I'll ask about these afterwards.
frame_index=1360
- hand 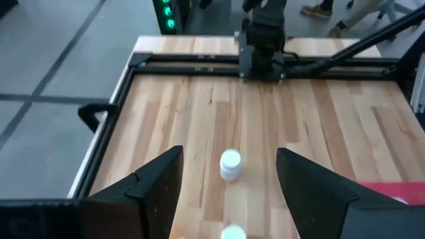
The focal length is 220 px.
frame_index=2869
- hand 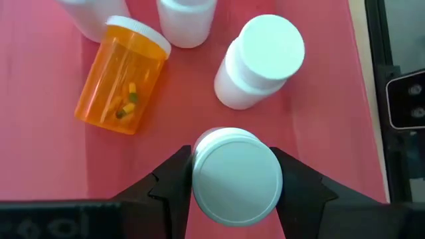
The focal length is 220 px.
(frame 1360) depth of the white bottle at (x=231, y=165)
I'd estimate 38.5 cm.
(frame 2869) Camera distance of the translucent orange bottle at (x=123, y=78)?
I'd say 13.6 cm.
